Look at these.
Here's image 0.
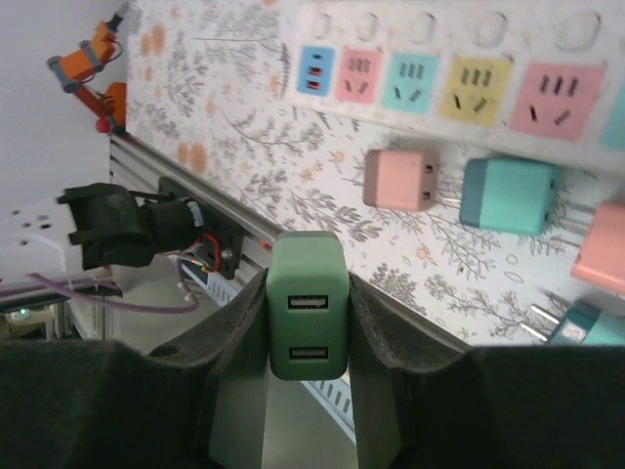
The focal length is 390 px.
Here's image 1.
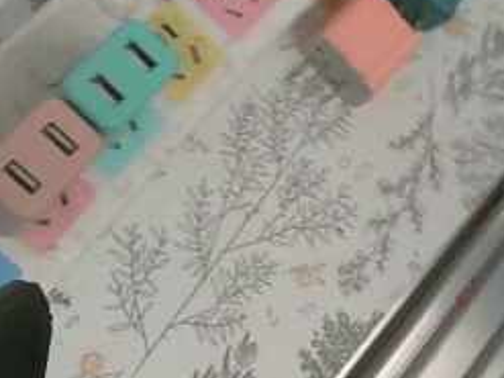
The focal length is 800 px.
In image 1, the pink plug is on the right.
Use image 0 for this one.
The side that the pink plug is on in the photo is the right.
